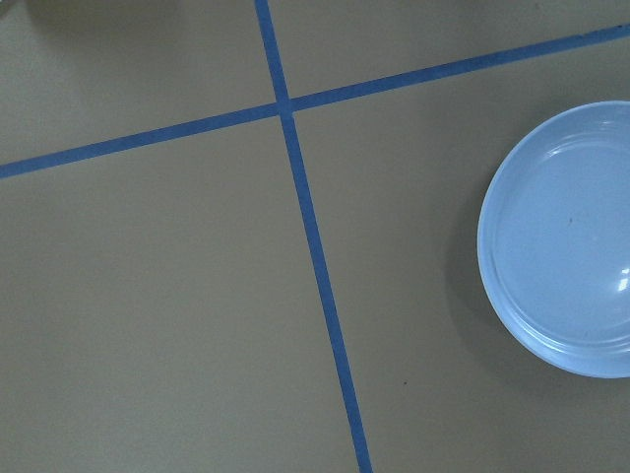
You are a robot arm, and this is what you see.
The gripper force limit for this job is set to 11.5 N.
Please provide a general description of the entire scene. A round, shallow, light-blue dish rests on a plain greyish-brown surface and is partly cut off by the right edge of the image. Two dark blue lines cross on the surface, dividing it into sections.
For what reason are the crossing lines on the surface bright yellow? They are blue, not yellow.
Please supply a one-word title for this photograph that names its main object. Dish
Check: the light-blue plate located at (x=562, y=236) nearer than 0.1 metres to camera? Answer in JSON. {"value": false}
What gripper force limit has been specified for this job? 11.5 N
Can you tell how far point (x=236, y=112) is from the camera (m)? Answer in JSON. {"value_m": 0.350}
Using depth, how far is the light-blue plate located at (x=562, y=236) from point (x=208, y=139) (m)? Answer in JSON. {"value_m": 0.283}
